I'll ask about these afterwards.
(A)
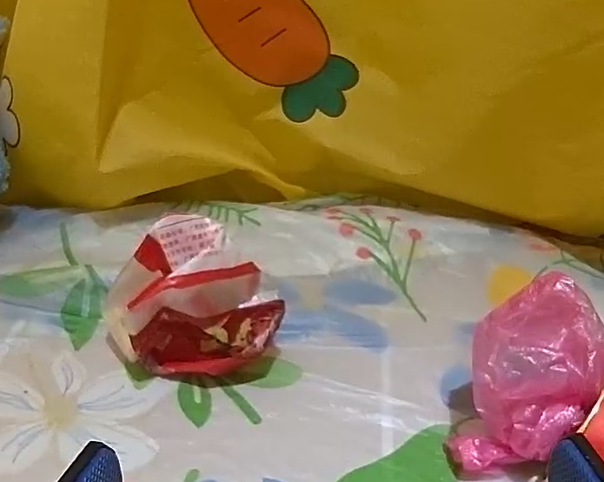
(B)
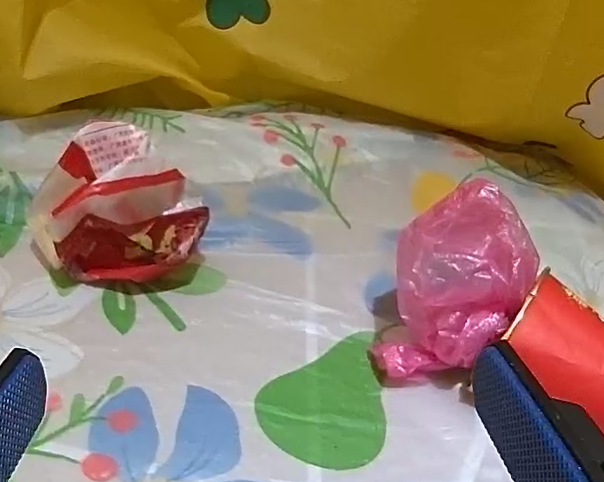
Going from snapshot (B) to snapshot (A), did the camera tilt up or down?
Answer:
up
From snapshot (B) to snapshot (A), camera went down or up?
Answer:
up
